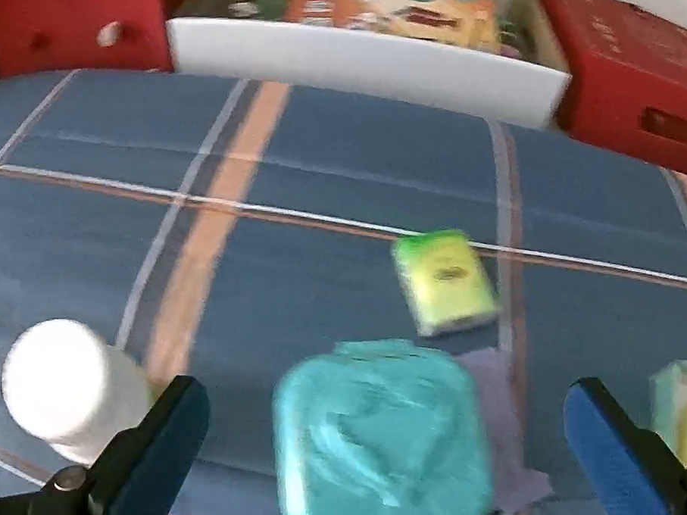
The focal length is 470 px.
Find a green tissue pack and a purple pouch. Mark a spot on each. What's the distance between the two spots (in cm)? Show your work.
Green tissue pack: at (447, 283), depth ≈ 28.2 cm
Purple pouch: at (500, 416), depth ≈ 25.7 cm
Gap in the image plane ≈ 8.3 cm
Depth gap = 28.2 - 25.7 = 2.5 cm
Total distance = √(gap in the image plane² + depth gap²) = √(8.3² + 2.5²) = 8.7 cm
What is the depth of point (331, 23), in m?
0.455
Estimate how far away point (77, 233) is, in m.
0.281
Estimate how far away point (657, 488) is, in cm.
6.6
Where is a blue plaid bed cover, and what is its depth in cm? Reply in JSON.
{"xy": [310, 158], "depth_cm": 35.2}
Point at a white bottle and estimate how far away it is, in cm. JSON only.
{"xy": [72, 389], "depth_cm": 14.3}
